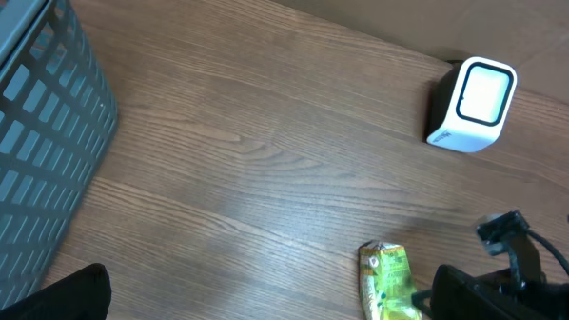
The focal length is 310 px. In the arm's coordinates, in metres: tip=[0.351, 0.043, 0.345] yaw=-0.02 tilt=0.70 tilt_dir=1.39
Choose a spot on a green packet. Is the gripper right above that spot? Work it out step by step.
Green packet: pixel (394, 318)
Where the gripper would land: (230, 254)
Gap right in the image ≈ 0.209 m
Gap up in the image ≈ -0.077 m
Image right, in the arm's axes = (cos(yaw), sin(yaw)) = (cos(-0.02), sin(-0.02)) = (1.000, -0.020)
Image up, in the arm's axes = (-sin(yaw), cos(yaw)) = (0.020, 1.000)
Move = gap right × image right + gap up × image up = 0.209 × (1.000, -0.020) + (-0.077) × (0.020, 1.000) = (0.207, -0.081) m
Target = tip + move = (0.351, 0.043) + (0.207, -0.081) = (0.558, -0.038) m
Length of the move = √(0.207² + (-0.081)²) = 0.222 m
Lined up (within 0.02 m)? 0.222 ≥ 0.02, so no
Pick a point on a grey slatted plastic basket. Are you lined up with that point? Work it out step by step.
Grey slatted plastic basket: pixel (39, 103)
Where the gripper would land: (230, 254)
Gap right in the image ≈ -0.165 m
Gap up in the image ≈ 0.123 m
Image right, in the arm's axes = (cos(yaw), sin(yaw)) = (cos(-0.02), sin(-0.02)) = (1.000, -0.020)
Image up, in the arm's axes = (-sin(yaw), cos(yaw)) = (0.020, 1.000)
Move = gap right × image right + gap up × image up = -0.165 × (1.000, -0.020) + 0.123 × (0.020, 1.000) = (-0.163, 0.126) m
Target = tip + move = (0.351, 0.043) + (-0.163, 0.126) = (0.188, 0.169) m
Length of the move = √((-0.163)² + 0.126²) = 0.206 m
Lined up (within 0.02 m)? 0.206 ≥ 0.02, so no
